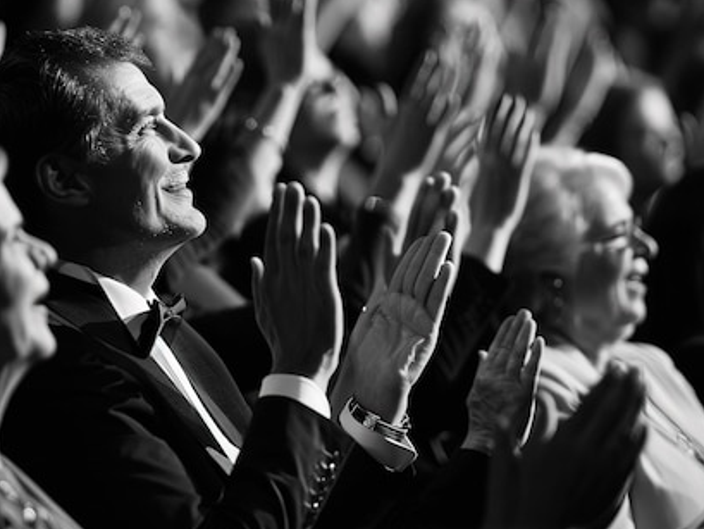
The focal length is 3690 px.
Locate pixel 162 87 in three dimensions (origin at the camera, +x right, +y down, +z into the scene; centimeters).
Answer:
(-33, -31, 652)

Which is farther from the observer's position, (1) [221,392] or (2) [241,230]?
(2) [241,230]

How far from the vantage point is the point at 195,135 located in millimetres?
6903

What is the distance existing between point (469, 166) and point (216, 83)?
0.50m

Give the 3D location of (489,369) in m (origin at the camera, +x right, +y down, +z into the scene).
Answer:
(0.19, 0.14, 4.98)

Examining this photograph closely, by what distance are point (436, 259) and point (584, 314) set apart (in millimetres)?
1574

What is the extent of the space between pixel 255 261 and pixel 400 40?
6685 millimetres

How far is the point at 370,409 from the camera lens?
4.94 metres

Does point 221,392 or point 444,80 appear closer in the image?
point 221,392

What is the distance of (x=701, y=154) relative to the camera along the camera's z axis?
30.3 ft

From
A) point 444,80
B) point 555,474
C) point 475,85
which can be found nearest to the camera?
point 555,474

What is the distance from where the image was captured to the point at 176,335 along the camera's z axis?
514cm

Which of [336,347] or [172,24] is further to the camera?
[172,24]

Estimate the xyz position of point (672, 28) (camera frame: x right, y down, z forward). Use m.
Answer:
(1.33, -0.98, 15.37)

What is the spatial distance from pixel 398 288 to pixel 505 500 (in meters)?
1.45

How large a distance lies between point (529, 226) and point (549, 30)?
2.78 metres

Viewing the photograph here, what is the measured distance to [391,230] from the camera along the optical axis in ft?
21.7

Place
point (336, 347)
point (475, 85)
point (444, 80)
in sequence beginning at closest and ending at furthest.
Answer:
point (336, 347) → point (444, 80) → point (475, 85)

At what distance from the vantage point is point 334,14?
1151cm

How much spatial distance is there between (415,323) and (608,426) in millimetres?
1335

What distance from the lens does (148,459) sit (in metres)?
4.34

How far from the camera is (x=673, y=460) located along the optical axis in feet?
20.9

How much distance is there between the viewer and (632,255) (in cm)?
670
